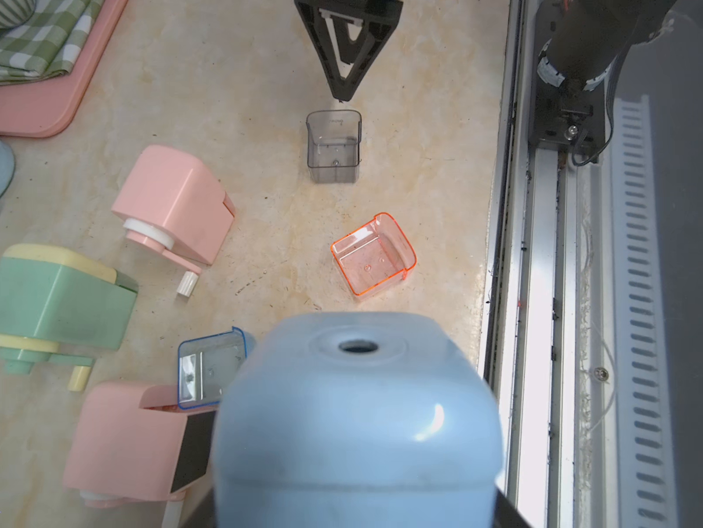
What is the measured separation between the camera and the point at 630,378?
0.771 feet

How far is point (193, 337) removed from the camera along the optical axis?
9.92 inches

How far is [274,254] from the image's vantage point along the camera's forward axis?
0.277 metres

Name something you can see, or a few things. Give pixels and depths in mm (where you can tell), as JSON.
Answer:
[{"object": "sharpener", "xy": [358, 411]}, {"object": "cloth", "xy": [24, 50], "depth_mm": 348}, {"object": "grey tray", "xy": [333, 151], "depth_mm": 317}]

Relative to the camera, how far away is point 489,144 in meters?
0.320

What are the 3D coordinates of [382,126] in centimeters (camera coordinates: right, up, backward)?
(3.3, 13.8, -32.8)

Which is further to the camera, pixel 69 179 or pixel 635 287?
pixel 69 179

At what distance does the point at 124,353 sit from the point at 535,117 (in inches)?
17.47

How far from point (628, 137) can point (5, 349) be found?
21.92 inches

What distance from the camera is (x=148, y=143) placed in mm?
325

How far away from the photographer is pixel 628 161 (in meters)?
0.307

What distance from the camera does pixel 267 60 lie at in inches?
14.34

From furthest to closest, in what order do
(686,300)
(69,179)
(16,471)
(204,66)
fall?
(204,66) → (69,179) → (686,300) → (16,471)

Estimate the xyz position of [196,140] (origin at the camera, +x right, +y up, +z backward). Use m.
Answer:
(-0.171, 0.126, -0.325)

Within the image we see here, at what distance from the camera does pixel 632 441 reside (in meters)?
0.218

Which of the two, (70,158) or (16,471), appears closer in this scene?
(16,471)

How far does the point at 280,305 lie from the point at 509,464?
0.696 feet

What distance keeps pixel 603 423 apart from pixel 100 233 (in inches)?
18.41
